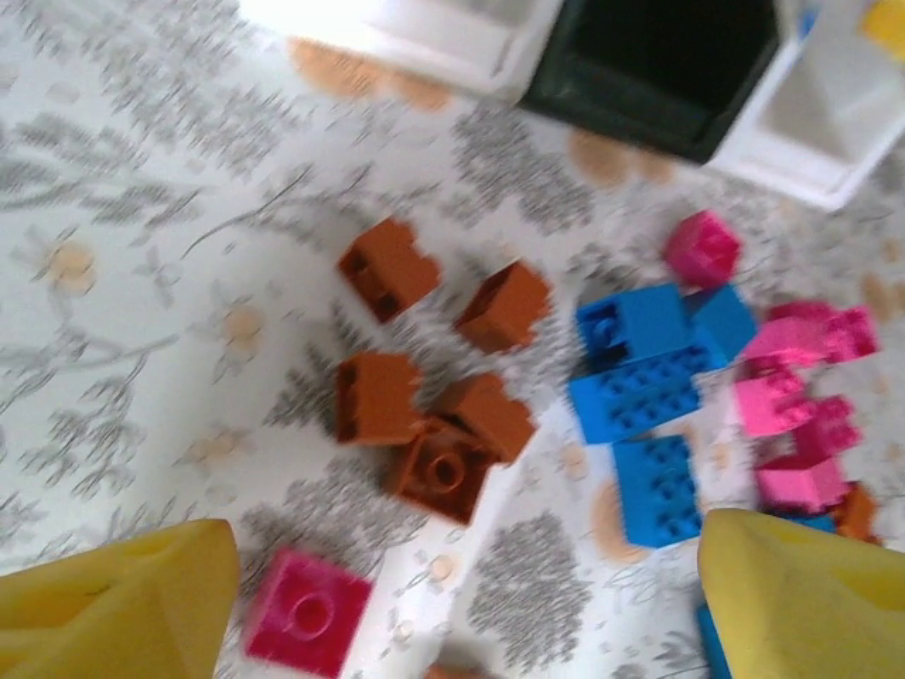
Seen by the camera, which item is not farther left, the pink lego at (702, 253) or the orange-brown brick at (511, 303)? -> The pink lego.
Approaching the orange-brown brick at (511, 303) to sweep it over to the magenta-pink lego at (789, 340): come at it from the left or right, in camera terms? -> Left.
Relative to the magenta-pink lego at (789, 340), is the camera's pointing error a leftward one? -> Yes.
